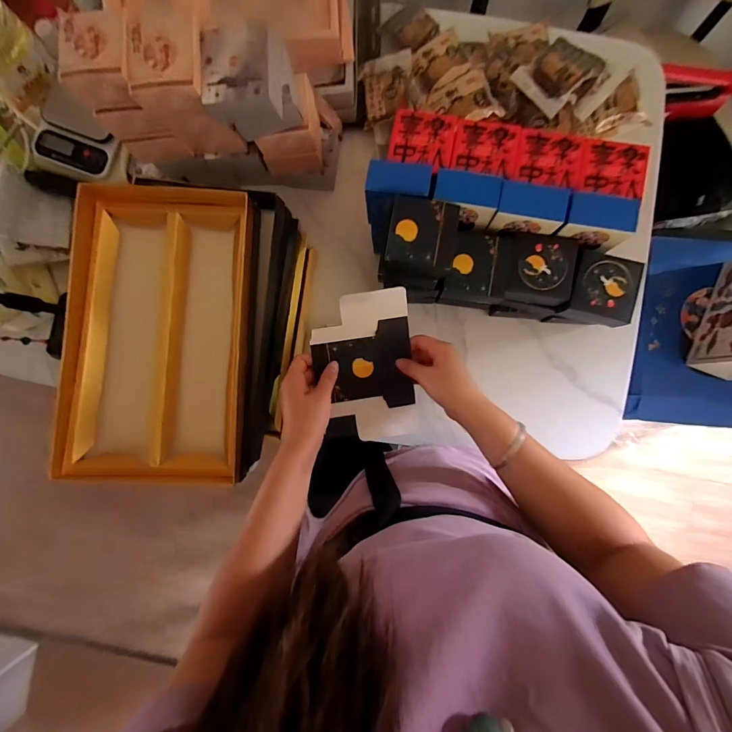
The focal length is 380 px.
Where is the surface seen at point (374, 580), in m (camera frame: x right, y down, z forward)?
(0.006, 0.152, 0.271)

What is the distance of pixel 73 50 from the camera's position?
448 millimetres

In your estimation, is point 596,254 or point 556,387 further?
point 556,387

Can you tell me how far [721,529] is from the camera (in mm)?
1261

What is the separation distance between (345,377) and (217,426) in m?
0.225

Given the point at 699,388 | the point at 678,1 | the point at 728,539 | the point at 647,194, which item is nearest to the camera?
the point at 647,194

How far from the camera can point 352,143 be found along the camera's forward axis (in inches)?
26.46

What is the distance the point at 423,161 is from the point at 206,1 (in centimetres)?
38.3

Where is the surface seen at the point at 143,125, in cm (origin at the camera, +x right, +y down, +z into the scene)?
(-30.3, -32.7, 52.1)

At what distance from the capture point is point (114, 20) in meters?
0.451

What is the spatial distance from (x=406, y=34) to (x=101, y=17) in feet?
1.490

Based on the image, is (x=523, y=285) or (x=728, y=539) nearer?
(x=523, y=285)

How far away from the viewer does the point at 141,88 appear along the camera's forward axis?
45.4 centimetres

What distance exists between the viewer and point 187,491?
60.56 inches

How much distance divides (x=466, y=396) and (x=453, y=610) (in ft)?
0.795

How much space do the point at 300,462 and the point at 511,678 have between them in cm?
28.9

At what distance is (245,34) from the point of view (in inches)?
17.46

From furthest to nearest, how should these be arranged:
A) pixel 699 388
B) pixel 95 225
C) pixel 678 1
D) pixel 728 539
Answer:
pixel 728 539 > pixel 678 1 > pixel 699 388 > pixel 95 225

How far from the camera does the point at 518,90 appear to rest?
61.1cm

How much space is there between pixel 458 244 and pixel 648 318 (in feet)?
2.056

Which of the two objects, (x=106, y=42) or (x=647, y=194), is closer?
(x=106, y=42)

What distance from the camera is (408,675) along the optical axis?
210 millimetres

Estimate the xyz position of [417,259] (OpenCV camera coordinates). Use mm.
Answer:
(66, -136, 491)
